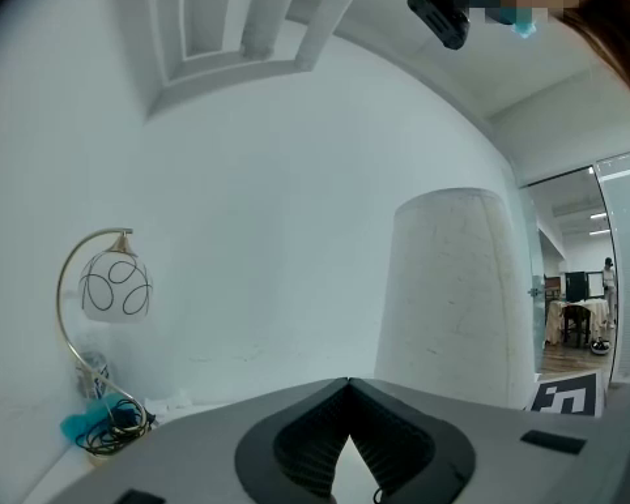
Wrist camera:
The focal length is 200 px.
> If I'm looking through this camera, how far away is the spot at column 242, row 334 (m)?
0.481 m.
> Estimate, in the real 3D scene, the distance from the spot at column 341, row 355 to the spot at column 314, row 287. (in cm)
23.1 cm.
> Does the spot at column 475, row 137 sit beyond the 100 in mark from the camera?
Nope.
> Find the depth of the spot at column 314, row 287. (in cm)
56.9 cm.
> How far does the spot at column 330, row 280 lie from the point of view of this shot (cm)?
58.9 cm.
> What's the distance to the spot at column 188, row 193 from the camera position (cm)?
51.1 cm.
